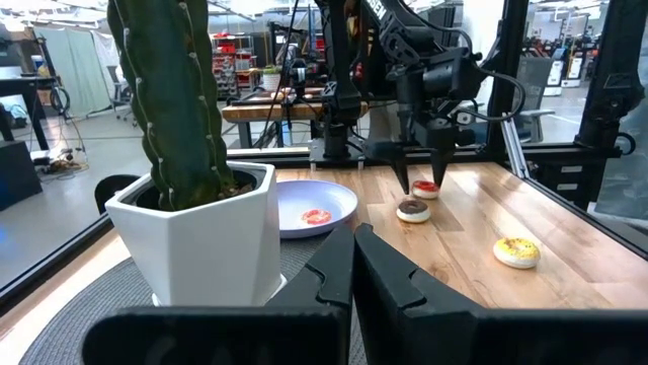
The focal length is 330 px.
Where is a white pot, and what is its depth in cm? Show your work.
Pixel: (204, 248)
Edges: (125, 244), (278, 230)
Span in the image = sqrt((278 - 125)^2 + (244 - 230)^2) = 154 px
Physical span ≈ 12.6 cm
Depth = focal length * physical span / span in the image = 330 * 12.6 / 154 = 27.0 cm
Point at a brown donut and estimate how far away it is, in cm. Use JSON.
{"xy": [412, 207], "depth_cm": 50.3}
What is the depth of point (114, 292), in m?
0.352
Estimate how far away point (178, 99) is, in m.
0.242
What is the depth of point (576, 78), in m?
3.623
